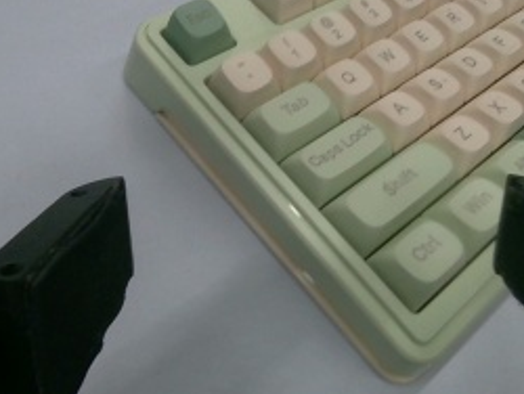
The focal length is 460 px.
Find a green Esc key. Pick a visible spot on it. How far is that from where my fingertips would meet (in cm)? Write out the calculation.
Where the fingertips would meet: at (305, 204), depth ~ 11.4 cm
Green Esc key: at (195, 32), depth ~ 14.9 cm
Forward = object depth - fingertip depth = 14.9 - 11.4 = 3.5 cm
Right of the fingertips ~ -3.3 cm
Down from the fingertips ~ -5.4 cm
Total distance = sqrt(forward**2 + right**2 + down**2) = sqrt(3.5**2 + (-3.3)**2 + (-5.4)**2) = 7.2 cm
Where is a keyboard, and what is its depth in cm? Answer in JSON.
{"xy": [443, 57], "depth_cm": 16.8}
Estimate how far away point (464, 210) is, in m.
0.13
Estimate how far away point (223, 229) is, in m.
0.15
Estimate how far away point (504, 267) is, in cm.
9.1
